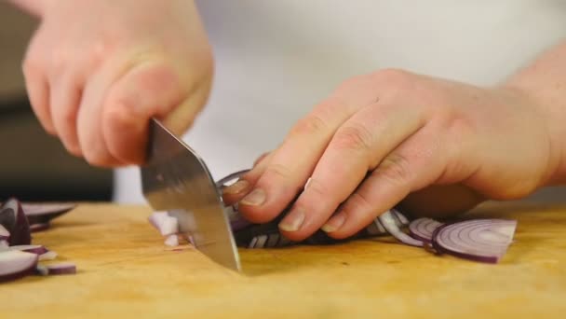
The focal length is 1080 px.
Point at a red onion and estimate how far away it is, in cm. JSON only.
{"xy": [476, 239], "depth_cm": 56.2}
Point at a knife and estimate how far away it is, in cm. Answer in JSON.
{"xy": [188, 195], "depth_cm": 57.7}
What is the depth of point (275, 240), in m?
0.575
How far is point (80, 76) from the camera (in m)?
0.624
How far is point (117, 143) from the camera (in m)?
0.615
